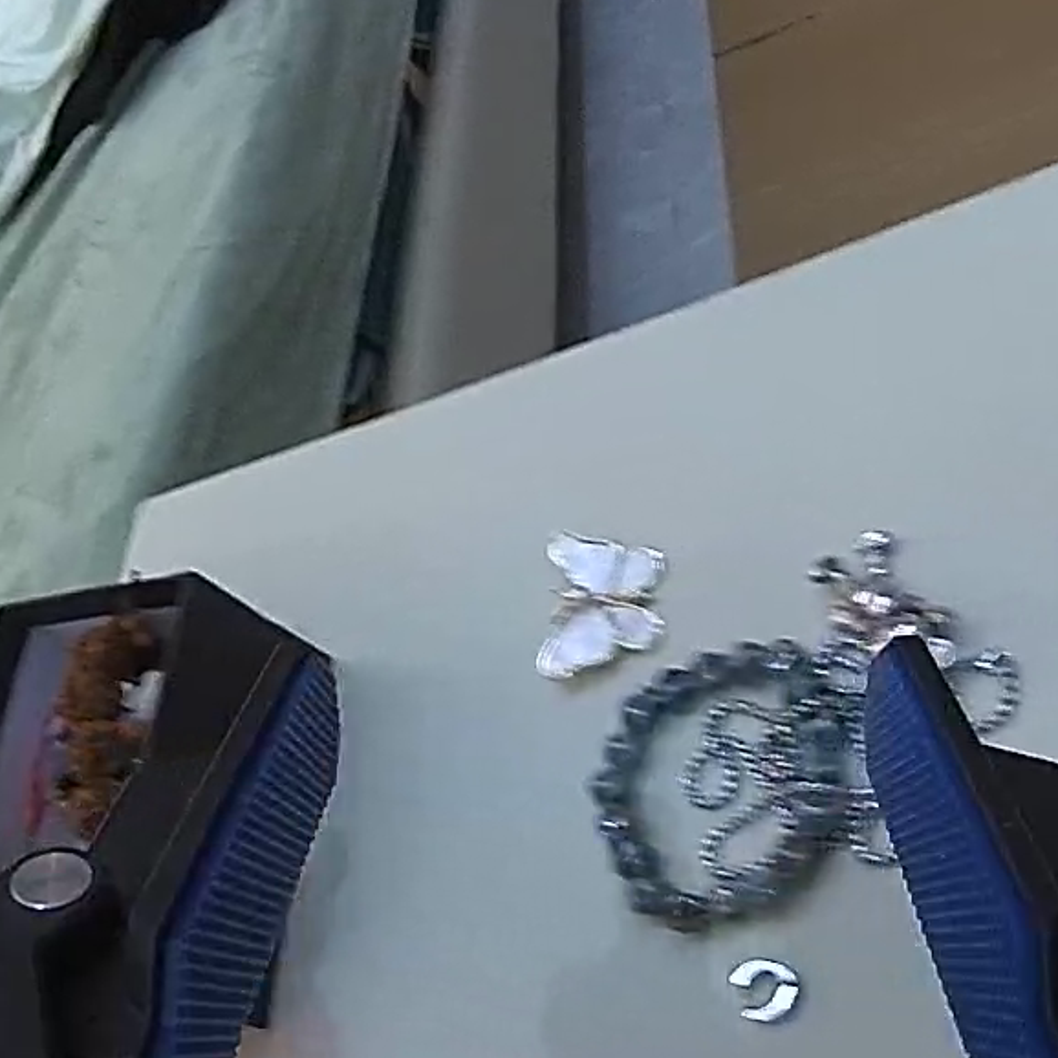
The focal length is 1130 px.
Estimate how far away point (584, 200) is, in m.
1.165
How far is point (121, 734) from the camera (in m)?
0.269
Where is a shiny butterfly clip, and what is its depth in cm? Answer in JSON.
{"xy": [608, 579], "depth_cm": 29.1}
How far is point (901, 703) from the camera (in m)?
0.108
